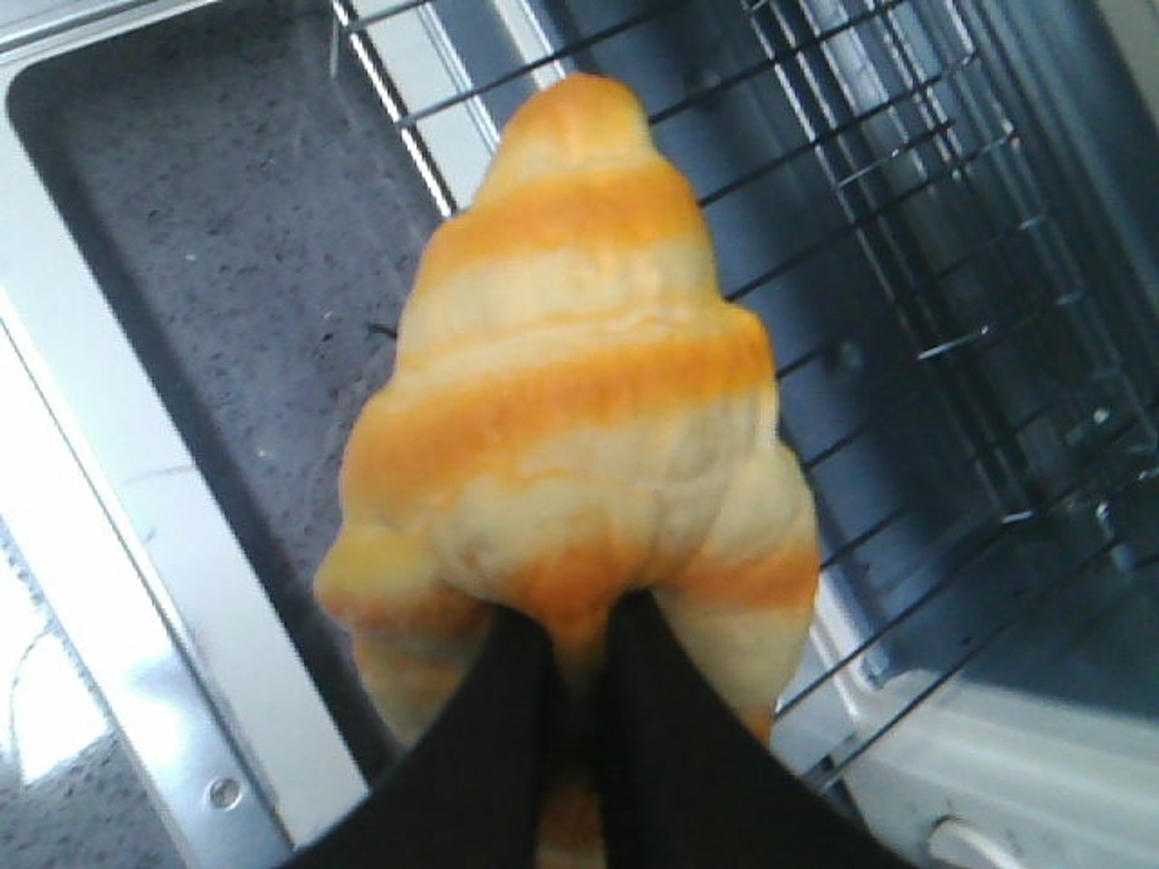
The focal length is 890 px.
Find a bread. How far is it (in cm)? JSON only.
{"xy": [565, 448], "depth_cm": 11.2}
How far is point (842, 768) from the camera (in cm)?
25.3
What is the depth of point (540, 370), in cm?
11.5
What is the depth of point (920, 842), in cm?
24.3
